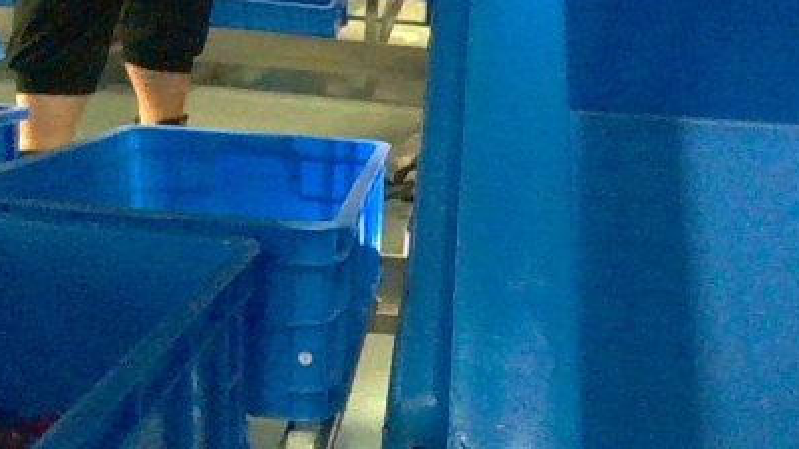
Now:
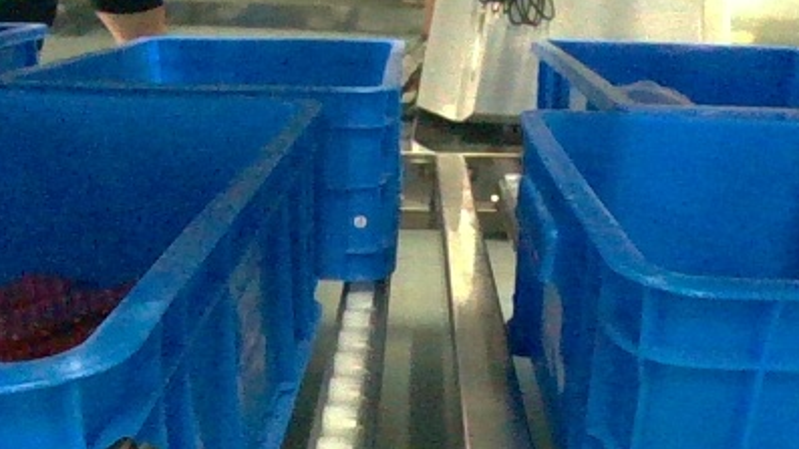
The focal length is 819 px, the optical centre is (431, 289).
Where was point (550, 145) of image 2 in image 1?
hidden
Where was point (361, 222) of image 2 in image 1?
[306, 359]
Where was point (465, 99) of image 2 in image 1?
hidden
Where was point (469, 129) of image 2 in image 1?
hidden
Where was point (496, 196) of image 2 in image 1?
hidden
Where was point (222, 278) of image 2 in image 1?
out of view
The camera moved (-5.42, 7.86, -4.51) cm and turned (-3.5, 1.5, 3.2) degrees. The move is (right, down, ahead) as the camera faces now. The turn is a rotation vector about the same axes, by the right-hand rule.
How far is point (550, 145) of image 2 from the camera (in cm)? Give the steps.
Match in image 1: hidden, so can't triangulate
Depth by eye ≈ 47.5 cm
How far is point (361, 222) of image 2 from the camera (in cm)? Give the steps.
Match in image 1: (306, 359)
Lens distortion: small
With the camera's turn undone = (306, 359) rotated by (3.5, -1.5, -3.2) degrees = (287, 316)
Disparity in y = 316 - 222 = 94 px
Pixels from centre = 316 - 289 = 27 px
Depth = (focal length * move down - pixels from centre * move ahead) / disparity = (819 * 7.86 - 27 * (-4.51)) / 94 = (6437.34 - (-121.77)) / 94 = 6559.11 / 94 = 69.8 cm
